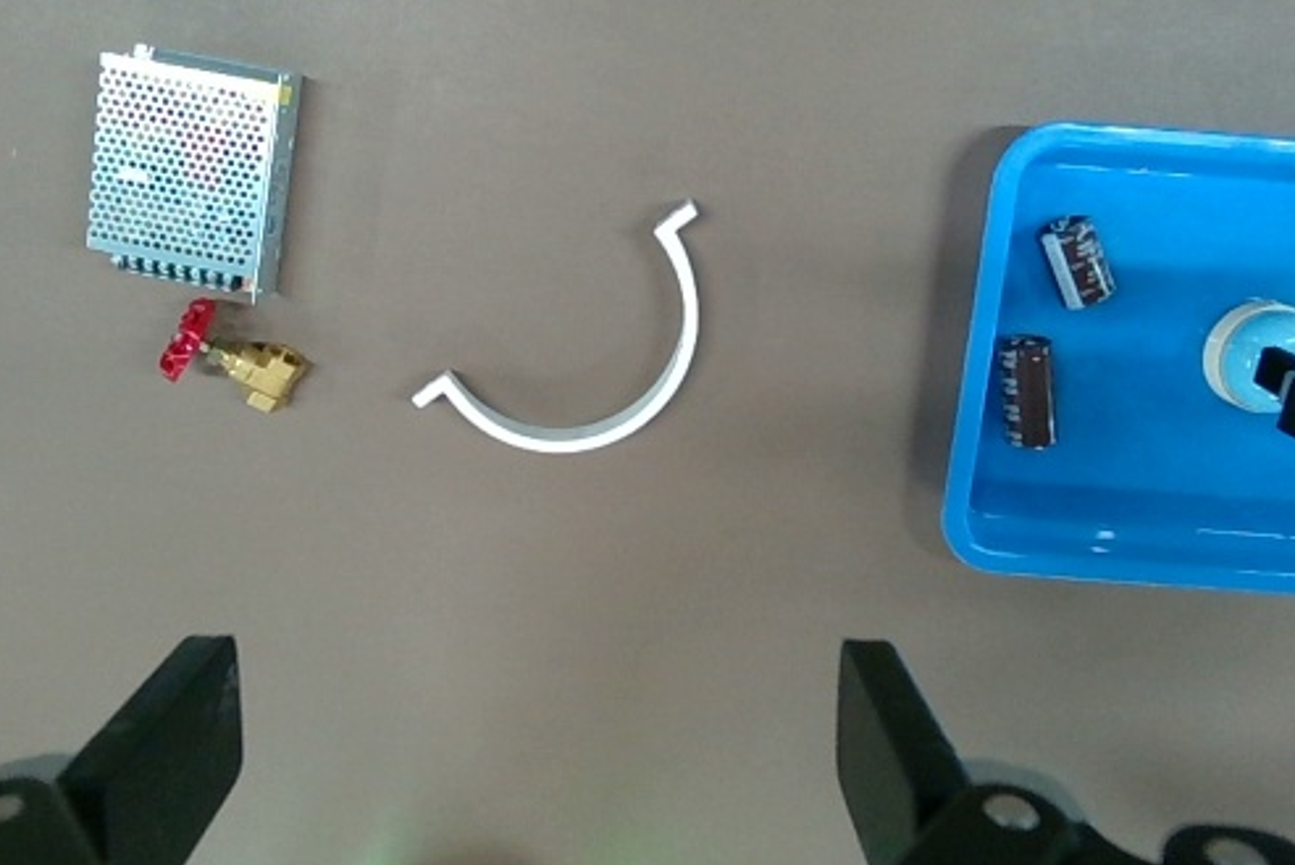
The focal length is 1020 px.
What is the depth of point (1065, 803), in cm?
66.5
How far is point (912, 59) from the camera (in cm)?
57.0
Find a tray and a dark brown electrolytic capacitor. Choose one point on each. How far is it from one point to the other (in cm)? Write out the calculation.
Tray: at (1162, 485), depth ≈ 61.7 cm
Dark brown electrolytic capacitor: at (1023, 353), depth ≈ 58.2 cm
Offset across the image ≈ 13.0 cm
Depth offset = 61.7 - 58.2 = 3.5 cm
Distance = √(offset across the image² + depth offset²) = √(13.0² + 3.5²) = 13.5 cm
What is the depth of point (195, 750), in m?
0.14
